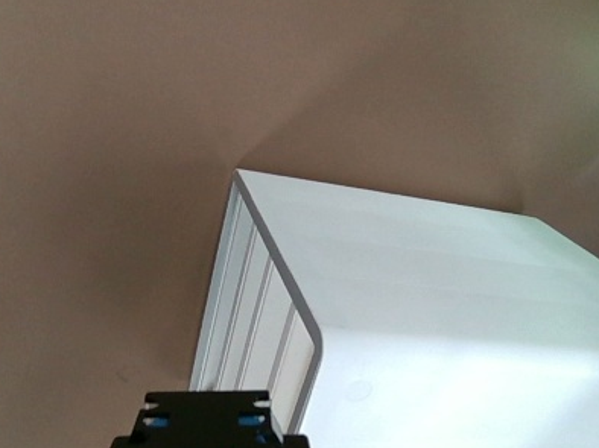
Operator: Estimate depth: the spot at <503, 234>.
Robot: 585 millimetres.
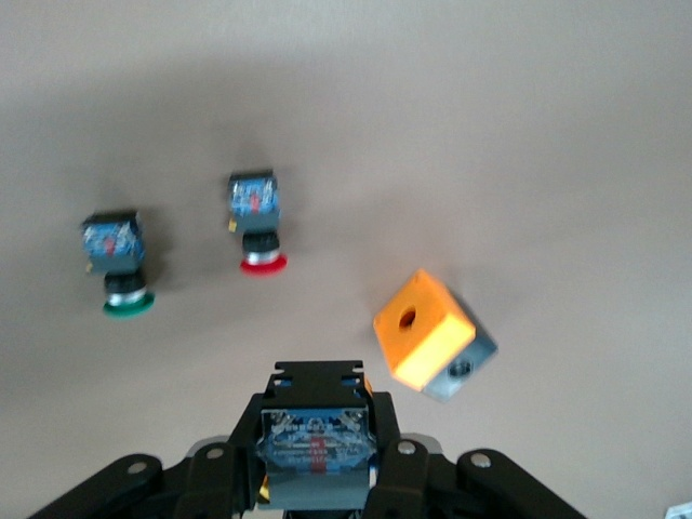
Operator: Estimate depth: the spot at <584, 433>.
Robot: 560 millimetres.
